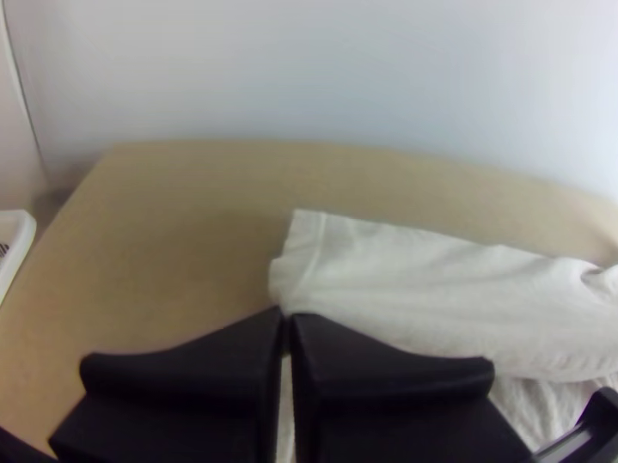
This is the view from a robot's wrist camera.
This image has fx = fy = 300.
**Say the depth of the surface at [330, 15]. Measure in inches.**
That's 12.2 in.

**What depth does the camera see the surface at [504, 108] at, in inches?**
Around 14.6 in.

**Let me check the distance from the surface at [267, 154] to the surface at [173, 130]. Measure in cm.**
About 23.7 cm.

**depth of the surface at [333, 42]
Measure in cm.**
33.6 cm, roughly.

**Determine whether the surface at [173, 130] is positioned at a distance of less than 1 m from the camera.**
Yep

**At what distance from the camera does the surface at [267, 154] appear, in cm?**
The surface at [267, 154] sits about 30.7 cm away.

